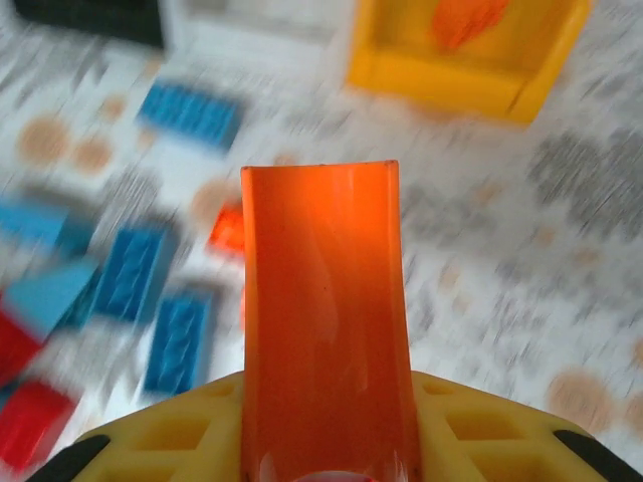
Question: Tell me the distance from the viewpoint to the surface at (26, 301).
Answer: 23.4 centimeters

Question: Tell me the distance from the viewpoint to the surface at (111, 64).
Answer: 29.8 centimeters

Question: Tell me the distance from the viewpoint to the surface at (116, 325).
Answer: 25.9 centimeters

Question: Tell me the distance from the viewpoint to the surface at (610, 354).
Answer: 24.1 centimeters

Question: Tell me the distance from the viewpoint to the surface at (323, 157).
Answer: 27.5 centimeters

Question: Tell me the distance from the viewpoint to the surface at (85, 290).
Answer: 24.1 centimeters

